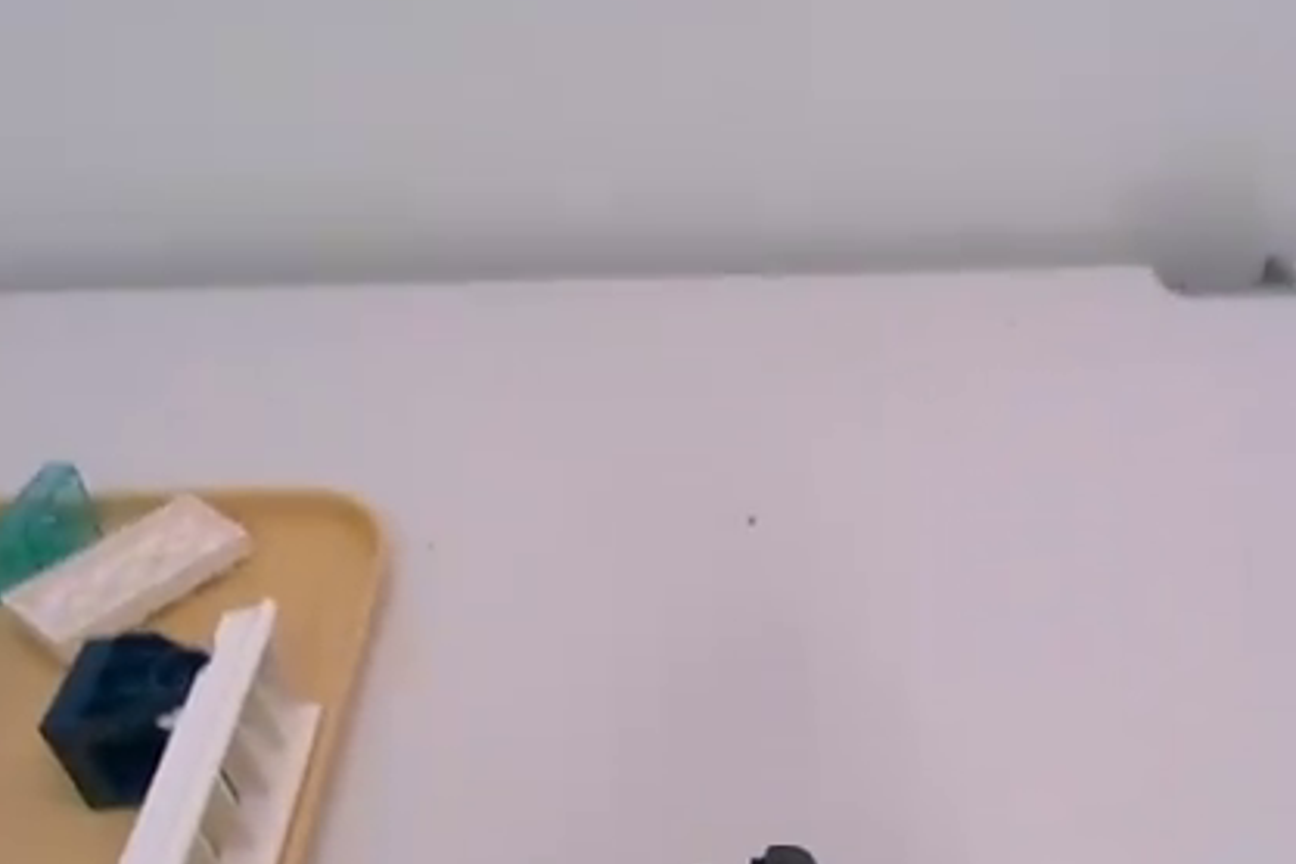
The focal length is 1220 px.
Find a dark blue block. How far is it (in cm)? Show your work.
Pixel: (125, 716)
Edges: (78, 791), (151, 633)
Apparent size = sqrt((151 - 78)^2 + (791 - 633)^2) = 174 px
Actual size: about 4.2 cm
Depth = focal length * actual size / apparent size = 1220 * 4.2 / 174 = 29.4 cm
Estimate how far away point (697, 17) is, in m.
0.511
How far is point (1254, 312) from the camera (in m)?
0.522
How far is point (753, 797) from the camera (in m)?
0.316
